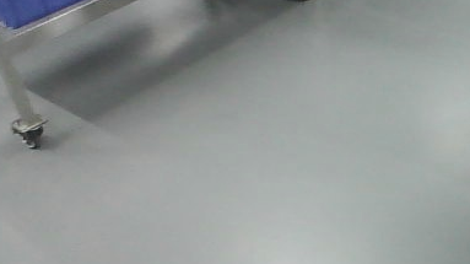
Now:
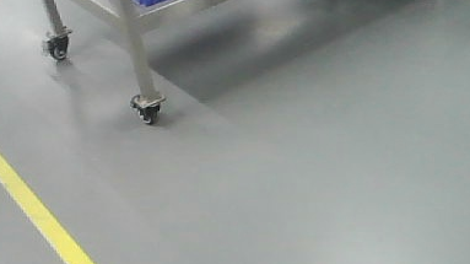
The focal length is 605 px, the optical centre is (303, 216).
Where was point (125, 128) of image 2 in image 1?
[9, 154]
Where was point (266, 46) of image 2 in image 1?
[152, 58]
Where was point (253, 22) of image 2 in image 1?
[136, 37]
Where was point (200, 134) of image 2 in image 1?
[88, 153]
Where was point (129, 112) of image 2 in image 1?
[11, 138]
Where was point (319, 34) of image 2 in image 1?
[204, 44]
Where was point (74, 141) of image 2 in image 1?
out of view
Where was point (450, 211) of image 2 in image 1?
[341, 203]
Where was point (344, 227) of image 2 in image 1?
[240, 230]
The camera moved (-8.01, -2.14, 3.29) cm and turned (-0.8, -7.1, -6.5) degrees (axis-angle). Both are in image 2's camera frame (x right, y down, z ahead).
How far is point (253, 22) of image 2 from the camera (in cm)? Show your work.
Same point in image 1: (136, 37)
Lens distortion: small
With the camera's turn undone = (136, 37) rotated by (0.8, 7.1, 6.5) degrees = (235, 19)
Parallax in x = 235 − 253 = -18 px
Pixels from centre = 235 − 303 = -68 px
Depth = (focal length × move right − pixels from centre × move ahead) / parallax = (605 × (-8.01) − (-68) × 3.29) / (-18) = (-4846.05 − (-223.72)) / (-18) = -4622.33 / (-18) = 256.8 cm
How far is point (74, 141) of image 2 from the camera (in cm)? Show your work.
Same point in image 1: out of view, so can't triangulate
Depth by eye ≈ 200.8 cm
